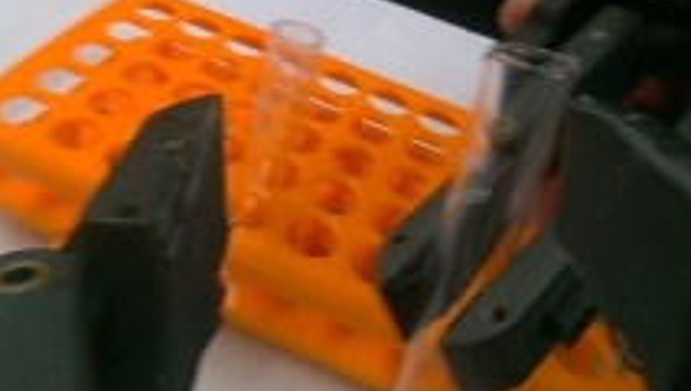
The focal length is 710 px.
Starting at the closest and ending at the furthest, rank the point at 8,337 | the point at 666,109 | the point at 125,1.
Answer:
the point at 8,337, the point at 666,109, the point at 125,1

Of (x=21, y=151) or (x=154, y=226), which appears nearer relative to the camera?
(x=154, y=226)

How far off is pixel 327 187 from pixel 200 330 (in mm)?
169

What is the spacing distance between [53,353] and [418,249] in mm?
93

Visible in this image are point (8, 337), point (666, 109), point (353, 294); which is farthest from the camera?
point (353, 294)

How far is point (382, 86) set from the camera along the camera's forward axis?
0.996ft

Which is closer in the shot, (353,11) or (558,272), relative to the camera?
(558,272)

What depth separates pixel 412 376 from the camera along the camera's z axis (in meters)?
0.154

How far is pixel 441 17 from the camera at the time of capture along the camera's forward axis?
106.4cm

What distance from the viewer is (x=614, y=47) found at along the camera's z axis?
0.562 ft

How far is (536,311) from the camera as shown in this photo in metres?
0.132

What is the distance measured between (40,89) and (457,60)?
24.6 cm

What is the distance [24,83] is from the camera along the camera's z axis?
25.3 cm

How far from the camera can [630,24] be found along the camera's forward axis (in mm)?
173

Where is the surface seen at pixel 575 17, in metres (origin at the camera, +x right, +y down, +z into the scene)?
(0.059, -0.046, 0.182)

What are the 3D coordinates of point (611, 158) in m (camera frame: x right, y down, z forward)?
(0.033, -0.005, 0.090)

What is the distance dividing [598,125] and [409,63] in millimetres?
322

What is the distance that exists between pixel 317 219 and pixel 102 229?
0.168 metres

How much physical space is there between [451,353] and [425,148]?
163mm

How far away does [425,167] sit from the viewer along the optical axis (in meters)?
0.273

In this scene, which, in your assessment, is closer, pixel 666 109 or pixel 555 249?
pixel 555 249

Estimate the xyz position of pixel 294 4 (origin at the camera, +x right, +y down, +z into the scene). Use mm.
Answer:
(-31, -118, 429)

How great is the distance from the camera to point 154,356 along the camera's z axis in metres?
0.077
